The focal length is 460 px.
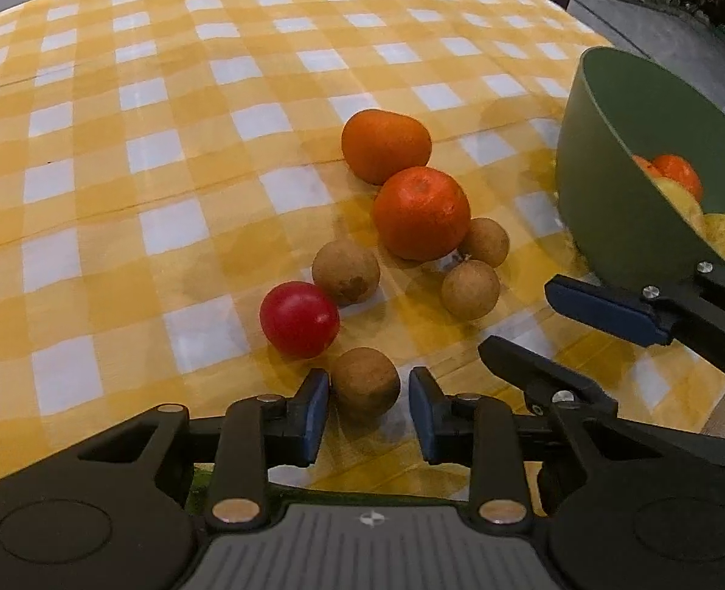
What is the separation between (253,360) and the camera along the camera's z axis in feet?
0.578

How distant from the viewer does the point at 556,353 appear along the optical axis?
7.96 inches

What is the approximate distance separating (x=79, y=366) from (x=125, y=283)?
0.139ft

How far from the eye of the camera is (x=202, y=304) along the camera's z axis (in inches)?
7.19

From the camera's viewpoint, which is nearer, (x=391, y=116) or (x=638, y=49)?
(x=391, y=116)

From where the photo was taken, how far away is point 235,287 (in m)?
0.190

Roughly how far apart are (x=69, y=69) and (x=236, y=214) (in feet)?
0.636

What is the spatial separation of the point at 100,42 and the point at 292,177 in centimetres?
21.1

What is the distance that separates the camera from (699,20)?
2823 mm

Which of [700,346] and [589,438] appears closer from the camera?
[589,438]

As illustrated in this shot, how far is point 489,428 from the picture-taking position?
92mm

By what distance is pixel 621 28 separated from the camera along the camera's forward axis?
67.23 inches

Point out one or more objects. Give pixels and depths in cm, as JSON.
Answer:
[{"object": "green bowl", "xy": [601, 168], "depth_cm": 18.4}, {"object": "red round fruit", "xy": [300, 319], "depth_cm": 16.6}]

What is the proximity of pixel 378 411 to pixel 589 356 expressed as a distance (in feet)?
0.381

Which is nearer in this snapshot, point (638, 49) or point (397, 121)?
point (397, 121)

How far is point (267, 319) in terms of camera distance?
0.168 metres

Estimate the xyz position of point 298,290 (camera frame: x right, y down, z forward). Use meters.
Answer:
(-0.024, -0.002, 0.170)

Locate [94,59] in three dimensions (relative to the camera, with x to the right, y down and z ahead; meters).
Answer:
(-0.194, -0.165, 0.251)
